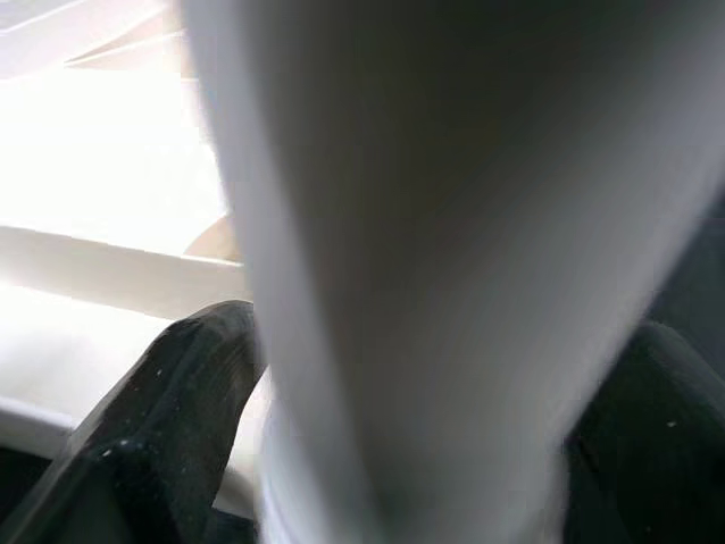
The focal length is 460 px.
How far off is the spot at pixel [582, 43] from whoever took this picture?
0.042m.
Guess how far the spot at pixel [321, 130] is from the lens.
0.044m.
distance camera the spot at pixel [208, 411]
0.069m.
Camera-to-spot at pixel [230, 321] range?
0.077m.
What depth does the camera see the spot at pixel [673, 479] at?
0.062m.
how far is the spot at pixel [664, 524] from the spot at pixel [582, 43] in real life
0.062m.
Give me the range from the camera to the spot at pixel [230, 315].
0.079m.
